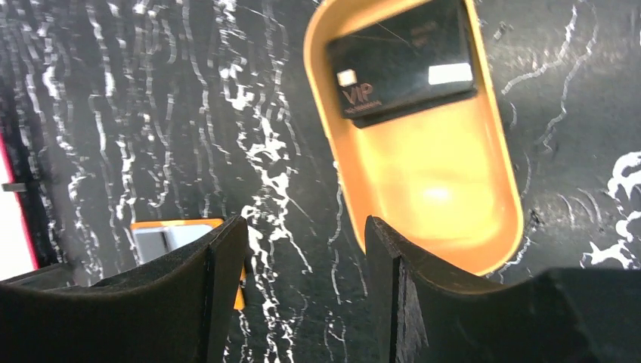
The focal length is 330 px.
Of the surface at (475, 55) and the surface at (369, 285), the lower depth value goes to the surface at (475, 55).
The photo places the surface at (335, 279) at a depth of 29.8 cm.
Out of the surface at (552, 215) and the surface at (16, 71), the one further from the camera is the surface at (16, 71).
The camera sees the surface at (220, 257) at a depth of 10.7 cm.
Seen from the camera, the surface at (398, 296) lies at a depth of 8.8 cm.
Measured point to point, the surface at (220, 257) and the surface at (335, 279) are 20.6 cm apart.
